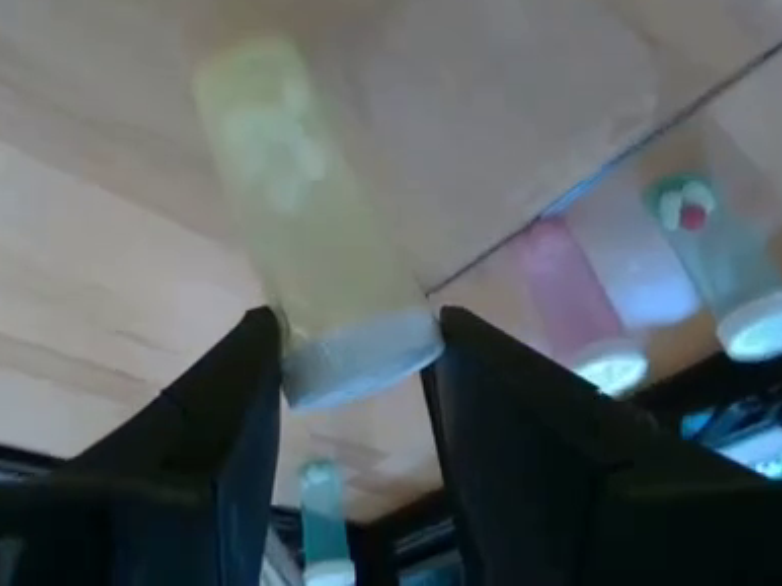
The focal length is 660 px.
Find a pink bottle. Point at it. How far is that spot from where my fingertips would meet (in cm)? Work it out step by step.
Where the fingertips would meet: at (371, 335), depth ≈ 10.9 cm
Pink bottle: at (590, 345), depth ≈ 20.5 cm
Ahead = object depth - fingertip depth = 20.5 - 10.9 = 9.6 cm
Right of the fingertips ≈ 7.8 cm
Down from the fingertips ≈ 2.0 cm
Distance = sqrt(ahead^2 + right^2 + down^2) = sqrt(9.6^2 + 7.8^2 + 2.0^2) = 12.5 cm
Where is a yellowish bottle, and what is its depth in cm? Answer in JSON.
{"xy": [361, 335], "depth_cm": 10.3}
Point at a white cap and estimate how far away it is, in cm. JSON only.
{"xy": [770, 323], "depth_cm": 19.4}
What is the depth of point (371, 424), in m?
0.360
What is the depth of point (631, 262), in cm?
27.3
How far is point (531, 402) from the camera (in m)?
0.075
